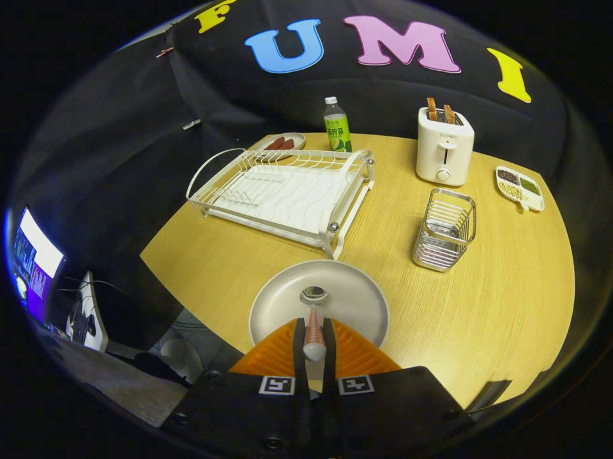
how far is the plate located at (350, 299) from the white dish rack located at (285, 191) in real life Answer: 336 mm
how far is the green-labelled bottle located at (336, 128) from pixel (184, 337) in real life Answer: 1585 mm
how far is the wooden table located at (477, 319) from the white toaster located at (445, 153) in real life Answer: 353 mm
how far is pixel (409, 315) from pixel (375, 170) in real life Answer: 408 mm
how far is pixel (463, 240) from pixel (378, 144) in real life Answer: 518 mm
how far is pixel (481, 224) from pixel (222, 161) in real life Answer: 1163 mm
